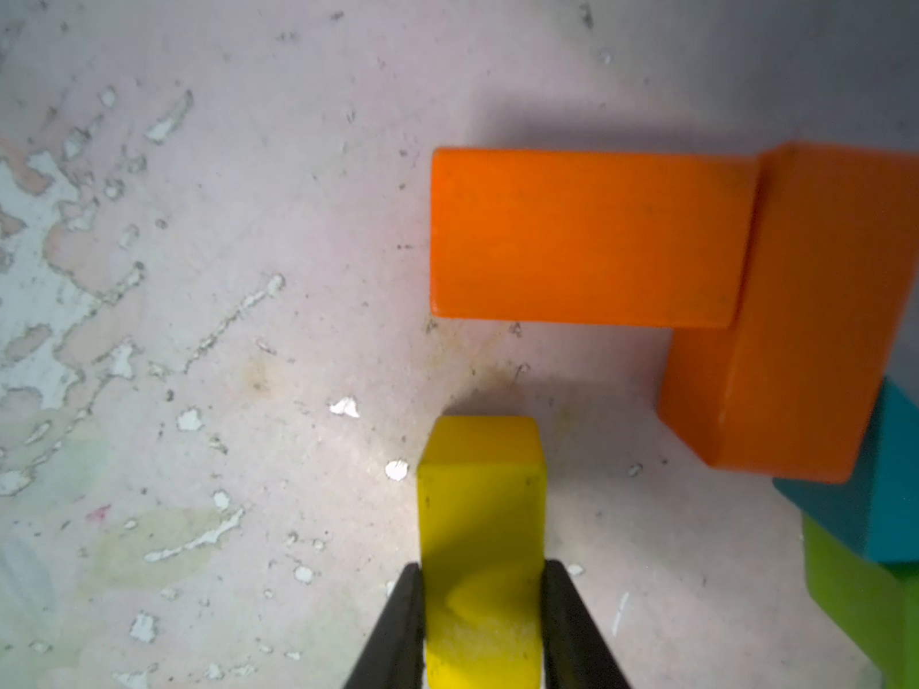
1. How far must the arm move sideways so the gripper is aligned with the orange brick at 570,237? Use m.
Approximately 0.019 m right.
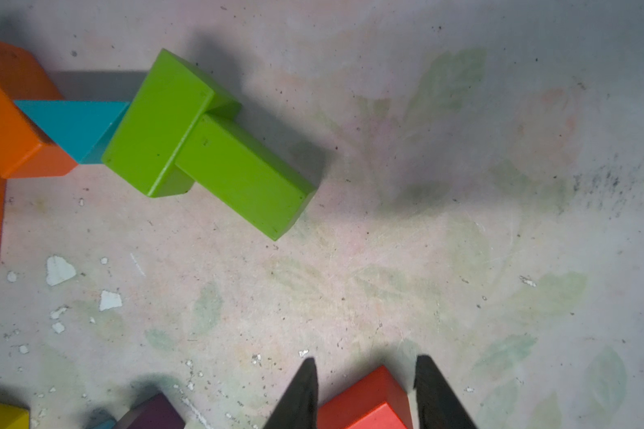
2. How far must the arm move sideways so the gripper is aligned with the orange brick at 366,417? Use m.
Approximately 0.004 m right.
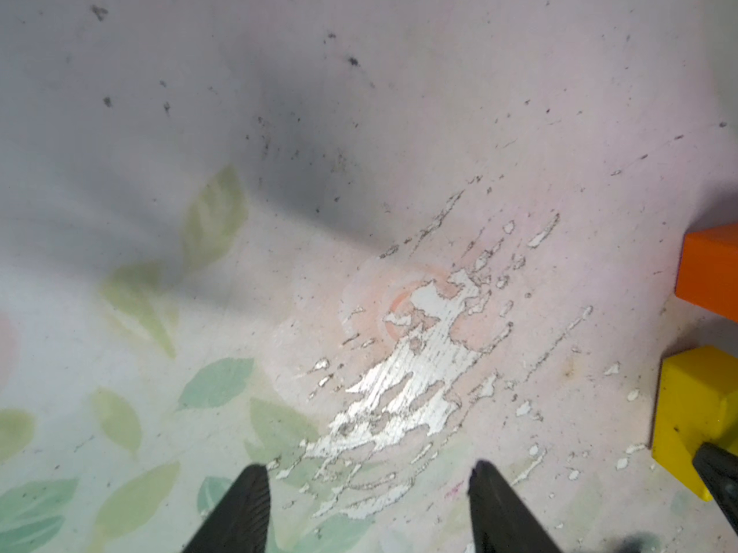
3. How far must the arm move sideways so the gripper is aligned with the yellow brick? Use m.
Approximately 0.149 m right.
